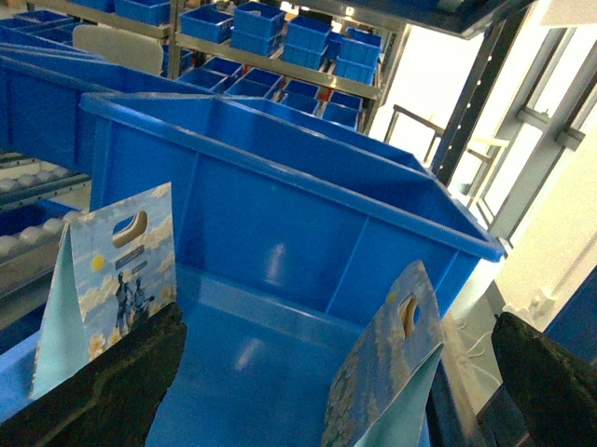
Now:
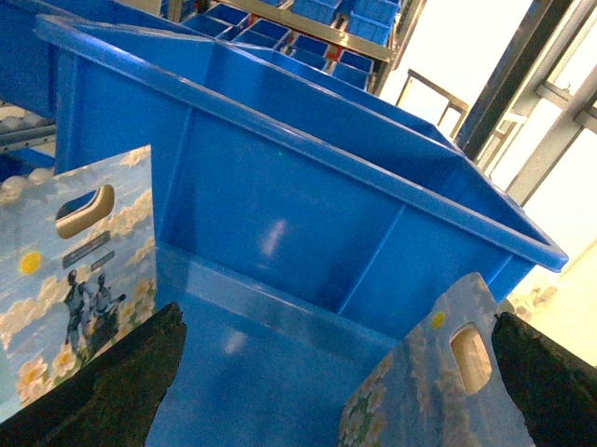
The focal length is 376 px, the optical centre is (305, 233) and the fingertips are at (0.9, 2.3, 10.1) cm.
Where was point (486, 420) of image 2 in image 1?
[413, 349]
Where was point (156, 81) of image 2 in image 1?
[170, 135]
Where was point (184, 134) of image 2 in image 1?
[193, 174]
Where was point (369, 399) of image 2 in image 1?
[348, 368]
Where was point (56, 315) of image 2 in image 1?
[110, 303]
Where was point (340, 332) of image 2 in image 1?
[328, 327]
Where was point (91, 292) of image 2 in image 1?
[132, 291]
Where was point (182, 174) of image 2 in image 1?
[192, 205]
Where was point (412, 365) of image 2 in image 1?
[376, 335]
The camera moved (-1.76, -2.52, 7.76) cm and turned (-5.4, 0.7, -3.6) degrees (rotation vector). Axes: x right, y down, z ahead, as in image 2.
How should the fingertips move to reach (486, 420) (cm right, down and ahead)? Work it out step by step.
Same point in image 1: (413, 349)
Lens distortion: small
Without the rotation = (413, 349) rotated by (5.4, -0.7, 3.6) degrees = (399, 317)
Parallax in y = 317 − 420 = -103 px
Pixels from centre = 317 − 233 = 84 px
Depth = (focal length × move down − pixels from centre × move ahead) / parallax = (376 × (-2.52) − 84 × 7.76) / (-103) = (-947.52 − 651.84) / (-103) = -1599.36 / (-103) = 15.5 cm
Right of the camera = (x − centre x) × depth / focal length = (486 − 305) × 15.5 / 376 = 7.5 cm
Down from the camera = (y − centre y) × depth / focal length = (420 − 233) × 15.5 / 376 = 7.7 cm
From the fingertips = (right, down, depth) − fingertips = (7.5, 7.7, 15.5) − (0.9, 2.3, 10.1) = (6.6, 5.4, 5.4) cm
Would closing now pinch that exact spot? no
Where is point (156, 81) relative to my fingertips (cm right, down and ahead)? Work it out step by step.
Same point in image 1: (170, 135)
Lens distortion: small, but the point shifts too little to triangulate reliably
Estimated depth ≈ 28.2 cm
Right of the camera ≈ -11.3 cm
Down from the camera ≈ -11.5 cm
From the fingertips = (right, down, depth) − fingertips = (-11.3, -11.5, 28.2) − (0.9, 2.3, 10.1) = (-12.2, -13.8, 18.1) cm
Would closing now pinch that exact spot? no
